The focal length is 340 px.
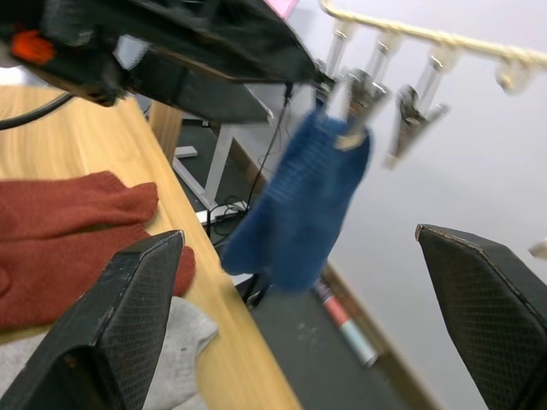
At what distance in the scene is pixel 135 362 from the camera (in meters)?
0.069

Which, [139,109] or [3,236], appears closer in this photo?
[3,236]

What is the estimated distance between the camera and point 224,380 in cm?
26.0

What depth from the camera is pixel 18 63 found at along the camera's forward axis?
115 millimetres

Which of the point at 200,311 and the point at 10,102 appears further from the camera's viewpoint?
the point at 10,102

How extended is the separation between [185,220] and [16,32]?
27.3cm

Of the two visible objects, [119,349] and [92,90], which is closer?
[119,349]

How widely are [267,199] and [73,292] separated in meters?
0.163

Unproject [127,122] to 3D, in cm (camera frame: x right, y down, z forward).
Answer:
(-21.0, -11.9, 48.7)

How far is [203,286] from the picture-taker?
0.315 m

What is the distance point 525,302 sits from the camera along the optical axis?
0.062 m

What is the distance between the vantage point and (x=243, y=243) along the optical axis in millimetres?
280

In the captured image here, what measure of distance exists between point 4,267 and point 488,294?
0.993ft

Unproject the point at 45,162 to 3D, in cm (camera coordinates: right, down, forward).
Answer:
(-24.7, -4.7, 36.6)

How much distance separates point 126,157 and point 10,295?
22.1 cm

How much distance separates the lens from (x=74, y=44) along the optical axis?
0.358 ft

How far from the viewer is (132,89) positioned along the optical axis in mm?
138

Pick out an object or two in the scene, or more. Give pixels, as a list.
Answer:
- blue sock (299,205)
